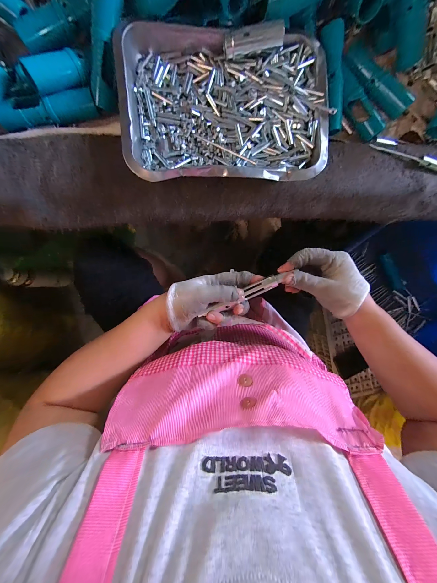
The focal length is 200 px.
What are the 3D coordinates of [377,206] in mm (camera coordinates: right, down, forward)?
(256, -136, 327)

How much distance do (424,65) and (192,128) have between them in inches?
15.13

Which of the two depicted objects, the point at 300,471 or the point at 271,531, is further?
the point at 300,471

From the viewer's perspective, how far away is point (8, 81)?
24.4cm

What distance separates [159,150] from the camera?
26.2 centimetres

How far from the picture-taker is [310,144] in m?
0.264

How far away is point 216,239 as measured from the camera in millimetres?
872

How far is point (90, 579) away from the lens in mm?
120

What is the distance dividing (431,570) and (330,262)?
0.803ft

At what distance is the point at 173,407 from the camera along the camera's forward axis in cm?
20.1

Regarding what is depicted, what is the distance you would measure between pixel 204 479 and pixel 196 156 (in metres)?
0.344

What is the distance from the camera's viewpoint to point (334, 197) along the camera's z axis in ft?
1.016

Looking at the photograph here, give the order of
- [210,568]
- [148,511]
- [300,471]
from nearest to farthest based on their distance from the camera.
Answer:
[210,568]
[148,511]
[300,471]

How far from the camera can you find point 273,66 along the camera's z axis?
258 mm

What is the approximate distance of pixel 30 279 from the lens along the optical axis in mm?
656

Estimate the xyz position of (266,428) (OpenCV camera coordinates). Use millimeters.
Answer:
(45, 128, 190)

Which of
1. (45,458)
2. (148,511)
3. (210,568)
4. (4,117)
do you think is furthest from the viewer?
(4,117)

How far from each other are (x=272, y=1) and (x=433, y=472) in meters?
0.529

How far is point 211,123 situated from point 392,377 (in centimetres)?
41.8

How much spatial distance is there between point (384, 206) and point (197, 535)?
1.478 feet

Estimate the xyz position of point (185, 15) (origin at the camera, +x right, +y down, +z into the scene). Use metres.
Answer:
(-0.040, -0.329, 0.243)
